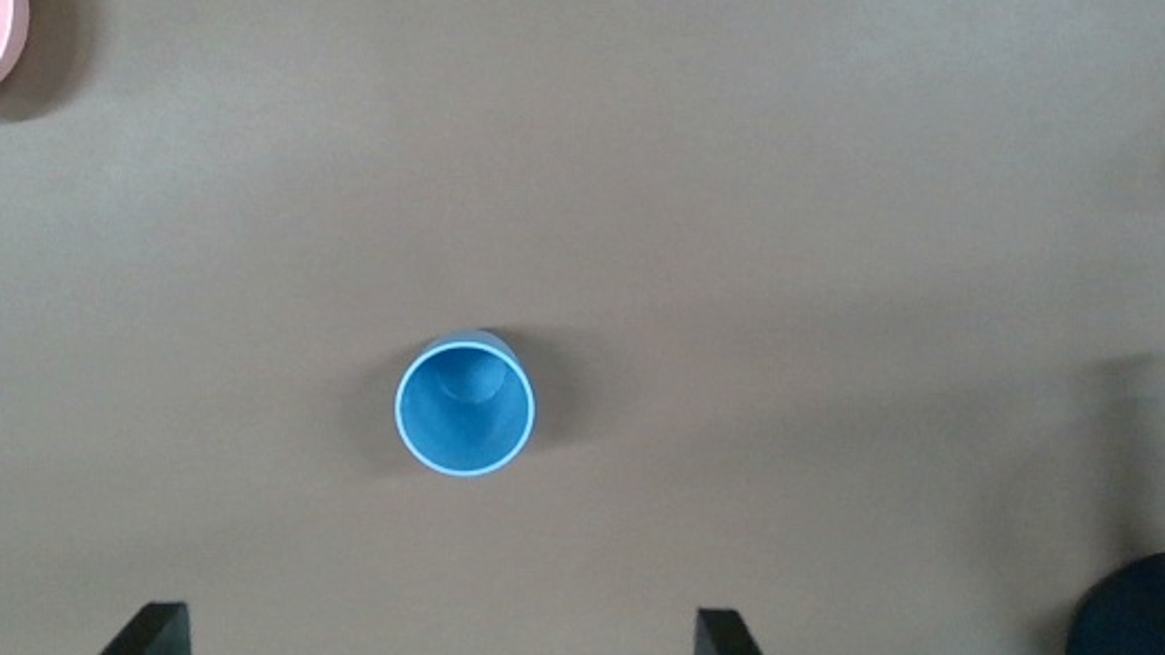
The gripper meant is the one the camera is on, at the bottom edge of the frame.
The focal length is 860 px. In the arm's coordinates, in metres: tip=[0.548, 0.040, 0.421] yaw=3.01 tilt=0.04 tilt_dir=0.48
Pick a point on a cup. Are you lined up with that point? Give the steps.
Cup: pixel (464, 407)
Where the gripper would land: (503, 320)
Error right in the picture ≈ -0.026 m
Error up in the picture ≈ -0.058 m
Picture right, in the arm's axes = (cos(yaw), sin(yaw)) = (cos(3.01), sin(3.01)) = (-0.991, 0.131)
Picture up, in the arm's axes = (-sin(yaw), cos(yaw)) = (-0.131, -0.991)
Move = error right · picture right + error up · picture up = -0.026 · (-0.991, 0.131) + (-0.058) · (-0.131, -0.991) = (0.033, 0.054) m
Target = tip + move = (0.548, 0.040) + (0.033, 0.054) = (0.581, 0.094) m
Length of the move = √(0.033² + 0.054²) = 0.063 m
Lined up (within 0.02 m)? 0.063 ≥ 0.02, so no
